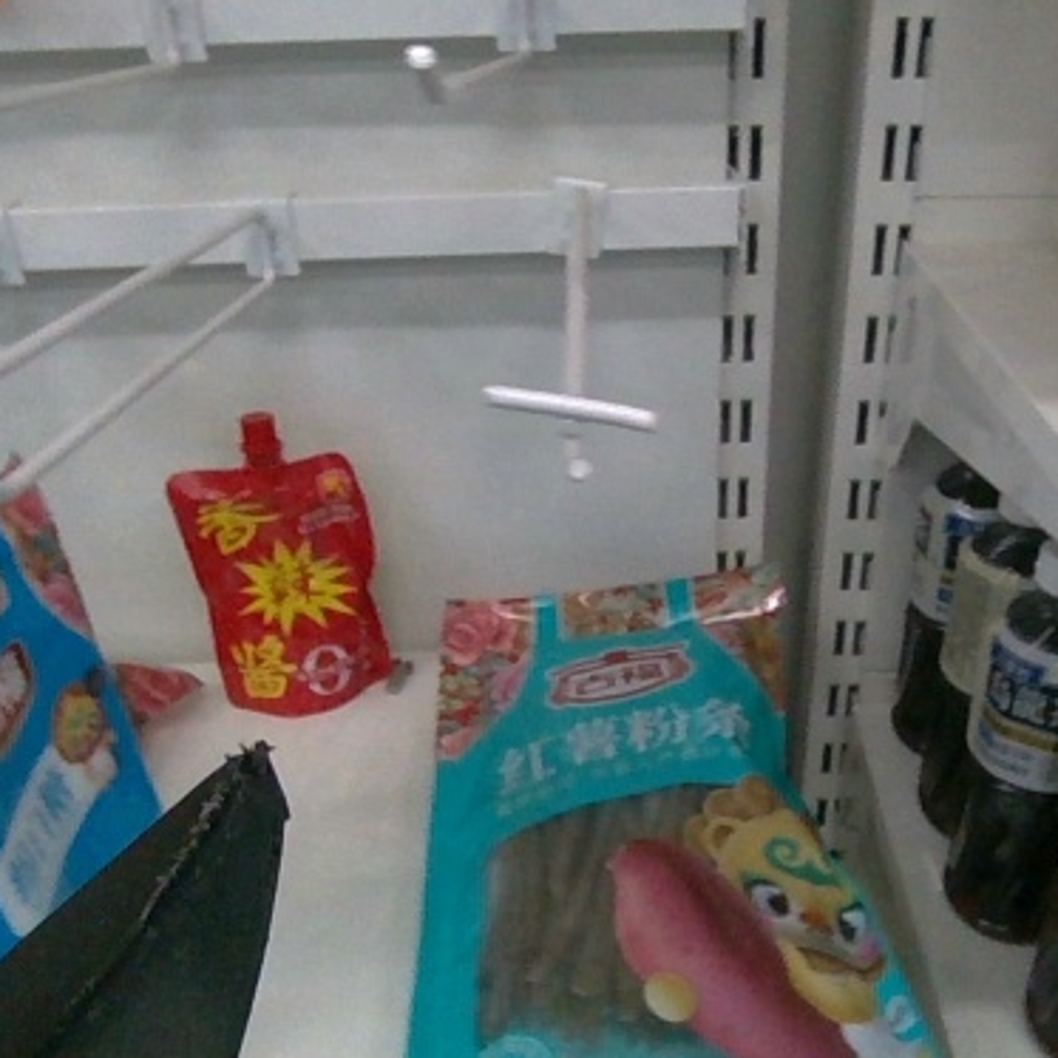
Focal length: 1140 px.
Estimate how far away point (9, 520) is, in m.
0.400
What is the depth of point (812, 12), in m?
0.562
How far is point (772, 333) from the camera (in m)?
0.636
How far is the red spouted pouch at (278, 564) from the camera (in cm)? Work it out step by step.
Real size ≈ 9.2 cm
Endpoints: (203, 587), (372, 537)
Apparent size = √((372 − 203)² + (587 − 537)²) = 176 px
Distance from the camera = focal length × real size / apparent size = 1140 × 9.2 / 176 = 59.6 cm
